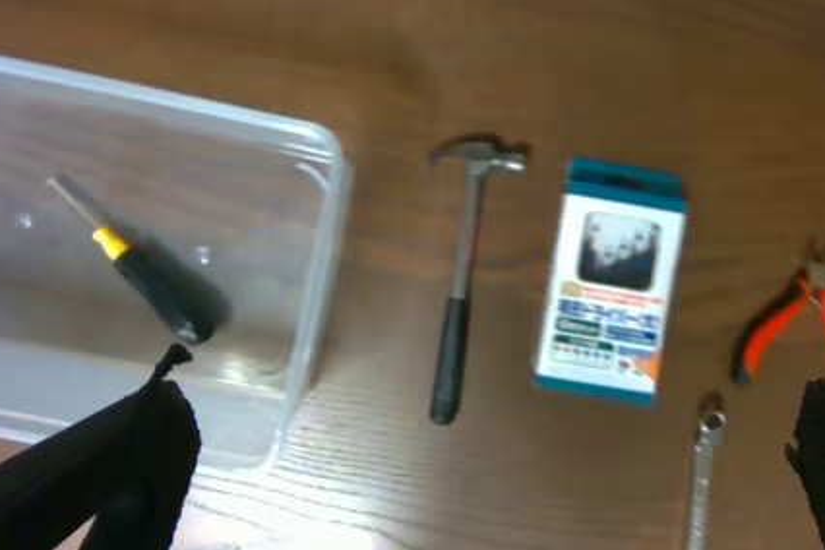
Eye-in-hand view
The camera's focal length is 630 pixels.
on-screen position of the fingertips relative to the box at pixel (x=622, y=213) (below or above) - Below.
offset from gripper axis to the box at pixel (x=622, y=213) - 8.2 centimeters right; 10.1 centimeters down.
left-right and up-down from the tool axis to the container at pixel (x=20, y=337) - 31.0 centimeters left; 17.9 centimeters down.
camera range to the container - 40.8 centimeters.
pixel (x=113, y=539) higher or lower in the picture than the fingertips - Lower.
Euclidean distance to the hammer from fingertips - 31.6 centimeters.
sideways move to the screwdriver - 20.4 centimeters left.
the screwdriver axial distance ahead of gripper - 26.7 centimeters.
